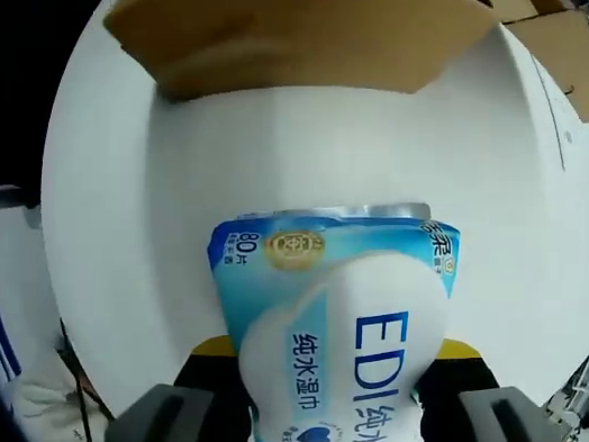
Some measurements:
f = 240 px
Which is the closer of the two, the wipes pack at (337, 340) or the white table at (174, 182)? The wipes pack, I think.
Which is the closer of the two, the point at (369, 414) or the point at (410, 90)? The point at (369, 414), I think.
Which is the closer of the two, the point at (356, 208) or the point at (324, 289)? The point at (324, 289), I think.
